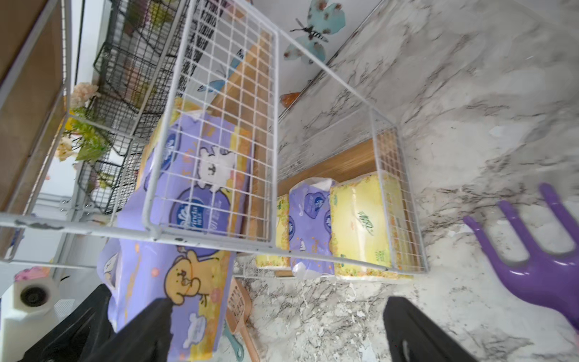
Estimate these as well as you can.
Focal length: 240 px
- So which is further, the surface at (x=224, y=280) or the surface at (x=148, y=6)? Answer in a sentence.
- The surface at (x=148, y=6) is farther.
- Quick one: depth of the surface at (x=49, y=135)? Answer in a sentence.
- The depth is 26.7 cm.
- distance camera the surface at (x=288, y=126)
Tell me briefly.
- Close to 59.9 cm.
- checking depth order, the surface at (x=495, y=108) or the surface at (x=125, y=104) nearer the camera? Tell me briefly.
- The surface at (x=495, y=108), I think.
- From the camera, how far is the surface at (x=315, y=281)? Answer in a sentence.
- It's roughly 43.1 cm from the lens.
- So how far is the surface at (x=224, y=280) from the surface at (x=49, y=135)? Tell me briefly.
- Around 29.5 cm.
